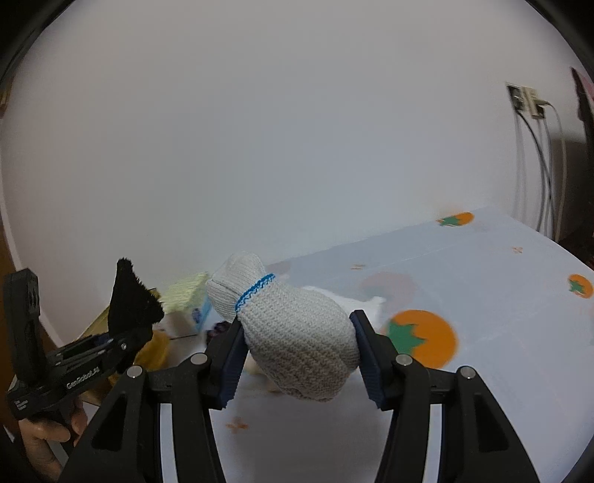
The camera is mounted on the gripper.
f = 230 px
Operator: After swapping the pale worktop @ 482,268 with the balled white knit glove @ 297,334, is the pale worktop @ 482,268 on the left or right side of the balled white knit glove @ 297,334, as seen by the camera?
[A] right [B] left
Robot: [B]
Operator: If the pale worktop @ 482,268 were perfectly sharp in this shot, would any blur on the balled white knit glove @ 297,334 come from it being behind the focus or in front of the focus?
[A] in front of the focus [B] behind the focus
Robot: [A]
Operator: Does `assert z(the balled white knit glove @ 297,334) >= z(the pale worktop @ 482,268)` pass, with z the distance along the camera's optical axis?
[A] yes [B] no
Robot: [B]
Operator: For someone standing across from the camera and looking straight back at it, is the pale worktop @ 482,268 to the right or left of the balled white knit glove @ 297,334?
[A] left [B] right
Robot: [A]
